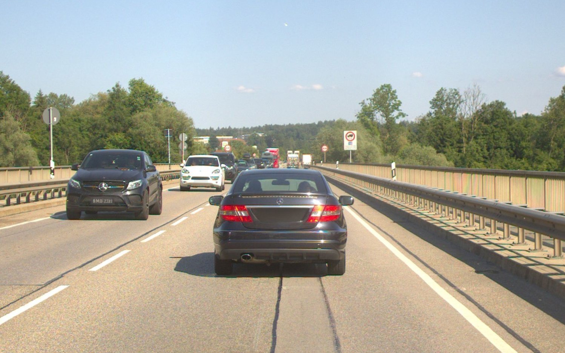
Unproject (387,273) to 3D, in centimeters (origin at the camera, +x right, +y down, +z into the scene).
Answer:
(141, 129, 1726)

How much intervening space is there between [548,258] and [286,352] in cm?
819

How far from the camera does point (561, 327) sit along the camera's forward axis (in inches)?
473

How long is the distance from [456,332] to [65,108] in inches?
1262

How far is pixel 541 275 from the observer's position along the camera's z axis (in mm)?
15578

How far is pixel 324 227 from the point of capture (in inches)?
610

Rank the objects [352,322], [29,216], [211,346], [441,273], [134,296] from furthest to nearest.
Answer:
[29,216] > [441,273] > [134,296] > [352,322] > [211,346]

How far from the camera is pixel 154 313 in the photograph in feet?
41.9

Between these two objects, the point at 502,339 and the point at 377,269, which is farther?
the point at 377,269

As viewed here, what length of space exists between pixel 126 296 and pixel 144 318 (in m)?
1.91

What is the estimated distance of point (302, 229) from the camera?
50.4 ft

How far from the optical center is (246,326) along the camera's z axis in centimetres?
1179

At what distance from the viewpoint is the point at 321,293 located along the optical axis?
14695 mm

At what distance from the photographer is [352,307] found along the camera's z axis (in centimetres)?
1340

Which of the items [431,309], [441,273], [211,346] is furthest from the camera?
[441,273]

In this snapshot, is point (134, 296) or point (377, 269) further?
point (377, 269)

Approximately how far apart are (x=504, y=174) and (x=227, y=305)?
17043mm

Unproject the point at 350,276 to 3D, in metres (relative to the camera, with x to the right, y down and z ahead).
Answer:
(0.84, 1.22, 15.88)

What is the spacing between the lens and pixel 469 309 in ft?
43.1

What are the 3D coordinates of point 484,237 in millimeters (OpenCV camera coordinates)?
(3512, 1050, 22476)

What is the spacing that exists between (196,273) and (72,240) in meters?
6.75

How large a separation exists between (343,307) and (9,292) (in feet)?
13.0

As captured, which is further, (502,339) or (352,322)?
(352,322)
